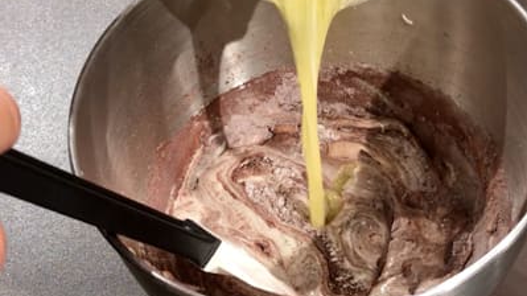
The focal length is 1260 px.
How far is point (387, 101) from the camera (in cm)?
73.1
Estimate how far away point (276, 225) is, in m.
0.693
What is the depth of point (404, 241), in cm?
67.7
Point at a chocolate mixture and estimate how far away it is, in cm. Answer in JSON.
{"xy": [370, 183], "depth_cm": 71.4}
